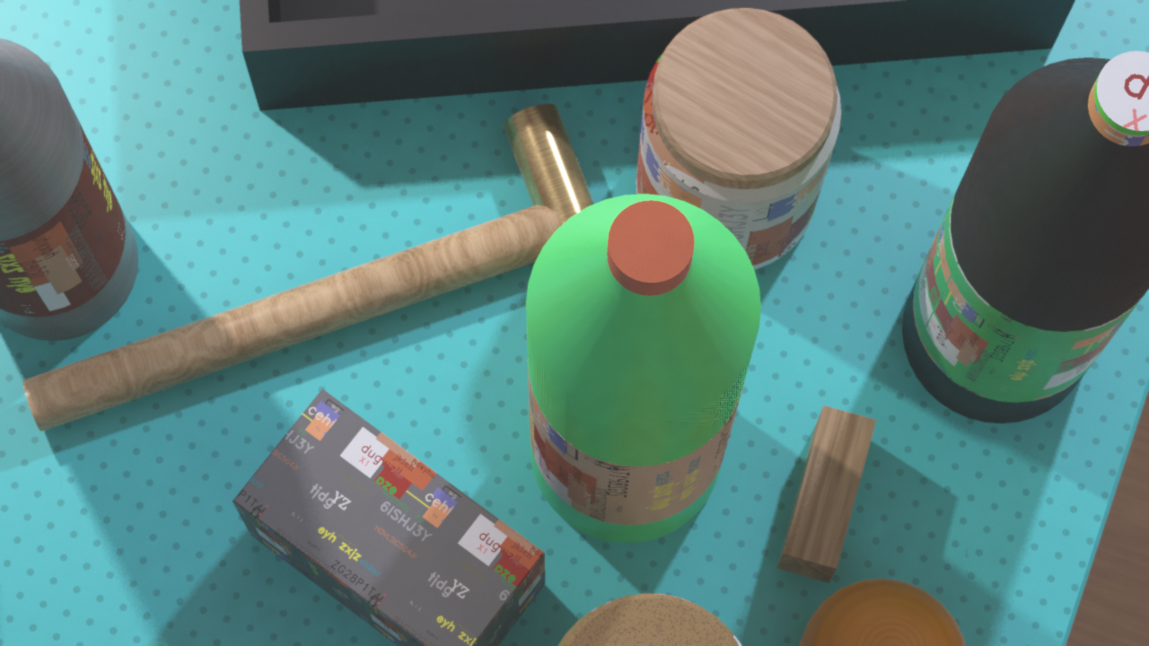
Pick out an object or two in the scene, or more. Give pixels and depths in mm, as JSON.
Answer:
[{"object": "box", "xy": [389, 534], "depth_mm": 1128}, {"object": "jar", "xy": [741, 126], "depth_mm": 1123}]

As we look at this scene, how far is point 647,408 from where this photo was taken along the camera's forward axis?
38.44 inches

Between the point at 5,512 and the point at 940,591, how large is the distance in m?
0.42

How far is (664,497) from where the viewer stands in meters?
1.12

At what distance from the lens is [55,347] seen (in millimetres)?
1227

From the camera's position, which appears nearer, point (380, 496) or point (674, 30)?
point (380, 496)

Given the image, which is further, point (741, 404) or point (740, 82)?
point (741, 404)

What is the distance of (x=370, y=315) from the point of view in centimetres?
121.7

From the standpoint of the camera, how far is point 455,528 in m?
1.13

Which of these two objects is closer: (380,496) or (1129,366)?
(380,496)

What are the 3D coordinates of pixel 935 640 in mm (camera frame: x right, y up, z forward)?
(154, -135, 1130)

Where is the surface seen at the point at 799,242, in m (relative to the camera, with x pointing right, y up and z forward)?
(0.105, 0.038, 1.244)

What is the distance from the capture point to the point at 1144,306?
123.7 centimetres

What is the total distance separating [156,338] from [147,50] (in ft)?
0.50

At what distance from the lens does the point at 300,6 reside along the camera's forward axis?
1.27m

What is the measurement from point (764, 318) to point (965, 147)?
12.9 centimetres

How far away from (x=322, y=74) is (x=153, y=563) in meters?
0.24

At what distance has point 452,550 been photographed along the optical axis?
1.13 meters
